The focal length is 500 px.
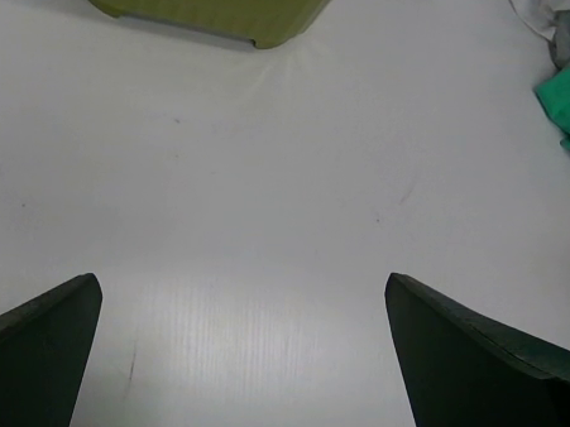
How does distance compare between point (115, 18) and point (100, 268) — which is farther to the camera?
point (115, 18)

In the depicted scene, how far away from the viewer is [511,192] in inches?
21.89

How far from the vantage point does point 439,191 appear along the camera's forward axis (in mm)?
524

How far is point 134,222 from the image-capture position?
40.9cm

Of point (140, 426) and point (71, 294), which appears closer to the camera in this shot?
point (71, 294)

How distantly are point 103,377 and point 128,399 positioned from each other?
0.027 m

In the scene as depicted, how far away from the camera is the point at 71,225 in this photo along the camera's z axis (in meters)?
0.391

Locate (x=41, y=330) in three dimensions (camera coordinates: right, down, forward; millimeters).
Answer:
(-53, 25, 103)

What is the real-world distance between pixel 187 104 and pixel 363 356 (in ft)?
0.917

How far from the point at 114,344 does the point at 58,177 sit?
144mm

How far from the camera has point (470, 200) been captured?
535mm

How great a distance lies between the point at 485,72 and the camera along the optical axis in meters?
0.585

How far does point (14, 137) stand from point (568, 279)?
0.568 metres

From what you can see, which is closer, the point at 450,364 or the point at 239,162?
the point at 450,364

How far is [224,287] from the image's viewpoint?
0.422 m

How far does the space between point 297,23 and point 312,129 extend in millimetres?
99

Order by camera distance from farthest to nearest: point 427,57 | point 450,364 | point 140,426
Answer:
1. point 427,57
2. point 140,426
3. point 450,364

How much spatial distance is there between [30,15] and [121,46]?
0.265 feet

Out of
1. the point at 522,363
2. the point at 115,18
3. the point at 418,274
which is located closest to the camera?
the point at 522,363

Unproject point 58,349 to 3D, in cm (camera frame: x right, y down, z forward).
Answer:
(-5.4, 3.2, 11.3)

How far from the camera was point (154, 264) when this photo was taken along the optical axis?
407 millimetres

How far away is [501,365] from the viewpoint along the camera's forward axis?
8.5 cm

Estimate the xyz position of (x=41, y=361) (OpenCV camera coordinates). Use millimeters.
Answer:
(-53, 32, 103)
